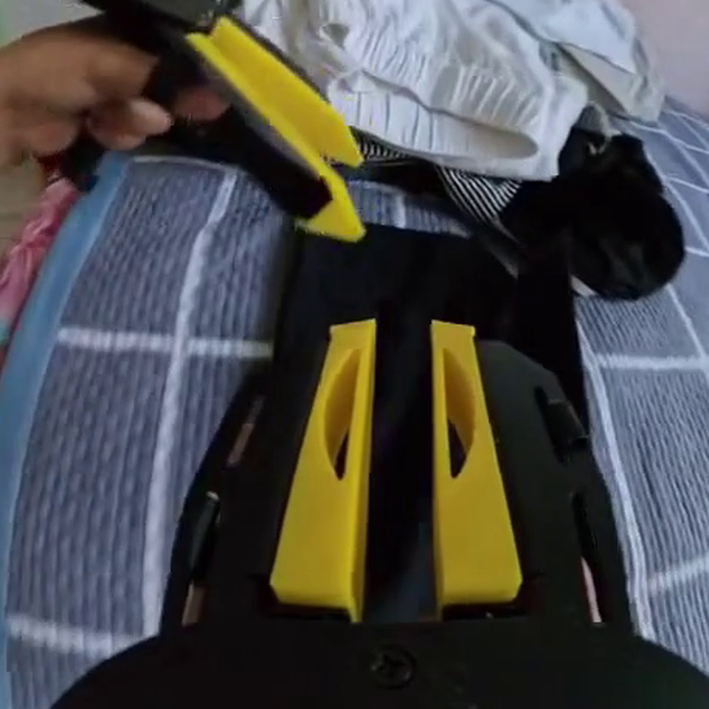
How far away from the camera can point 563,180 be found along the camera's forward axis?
0.40m

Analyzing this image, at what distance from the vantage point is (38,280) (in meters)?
0.30

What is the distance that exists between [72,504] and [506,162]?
43.0 centimetres

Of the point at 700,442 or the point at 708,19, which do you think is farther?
the point at 708,19

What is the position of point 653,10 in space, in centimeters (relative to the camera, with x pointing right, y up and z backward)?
(74.6, 90.5, -73.6)

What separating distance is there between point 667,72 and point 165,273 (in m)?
1.37

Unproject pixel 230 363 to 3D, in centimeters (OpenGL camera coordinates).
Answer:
(-8.5, -0.7, -29.6)

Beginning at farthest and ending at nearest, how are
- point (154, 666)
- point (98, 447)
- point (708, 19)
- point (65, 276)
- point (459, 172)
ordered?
point (708, 19), point (459, 172), point (65, 276), point (98, 447), point (154, 666)

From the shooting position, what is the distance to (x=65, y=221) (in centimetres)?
33.1

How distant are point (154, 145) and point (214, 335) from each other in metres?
0.23

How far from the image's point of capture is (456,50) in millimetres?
369

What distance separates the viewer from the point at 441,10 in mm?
389

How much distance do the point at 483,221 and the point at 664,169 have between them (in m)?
0.51

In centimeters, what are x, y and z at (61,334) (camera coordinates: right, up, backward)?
(-21.6, 1.2, -28.5)

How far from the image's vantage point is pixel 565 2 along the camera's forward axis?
0.53 meters

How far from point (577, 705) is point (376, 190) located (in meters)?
0.43

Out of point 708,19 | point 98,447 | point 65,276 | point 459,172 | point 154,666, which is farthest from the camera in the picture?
point 708,19

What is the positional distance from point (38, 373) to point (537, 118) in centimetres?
45.2

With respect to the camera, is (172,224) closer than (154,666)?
No

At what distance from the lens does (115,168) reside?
0.36 metres

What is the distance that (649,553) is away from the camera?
10.58 inches

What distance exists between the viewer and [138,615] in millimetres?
210
